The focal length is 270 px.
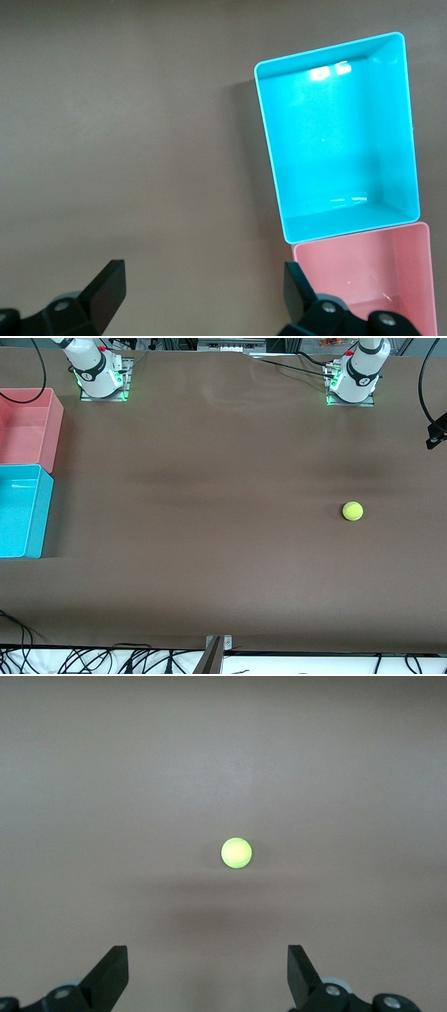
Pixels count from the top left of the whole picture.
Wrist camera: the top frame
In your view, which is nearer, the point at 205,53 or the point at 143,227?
the point at 205,53

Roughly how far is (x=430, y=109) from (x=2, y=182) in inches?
35.90

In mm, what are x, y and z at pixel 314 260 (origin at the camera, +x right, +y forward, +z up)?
(195, 592, -201)

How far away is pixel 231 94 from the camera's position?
0.542m

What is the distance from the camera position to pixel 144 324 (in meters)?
0.632

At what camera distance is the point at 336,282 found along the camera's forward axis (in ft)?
1.966

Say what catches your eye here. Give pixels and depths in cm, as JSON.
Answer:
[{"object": "bins", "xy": [363, 269], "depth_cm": 59.2}]

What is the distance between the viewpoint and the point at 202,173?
22.46 inches

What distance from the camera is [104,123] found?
56.1 centimetres

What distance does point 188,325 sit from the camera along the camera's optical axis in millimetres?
629

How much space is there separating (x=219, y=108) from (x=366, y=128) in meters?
0.302

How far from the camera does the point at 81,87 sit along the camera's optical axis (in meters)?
0.551

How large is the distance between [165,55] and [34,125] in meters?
0.317

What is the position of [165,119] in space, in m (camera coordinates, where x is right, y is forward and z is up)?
(-0.123, 0.555, 0.103)

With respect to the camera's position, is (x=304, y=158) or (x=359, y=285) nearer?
(x=304, y=158)

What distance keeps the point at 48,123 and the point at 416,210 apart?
0.733 meters

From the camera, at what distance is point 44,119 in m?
0.564

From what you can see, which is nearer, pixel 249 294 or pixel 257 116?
pixel 257 116
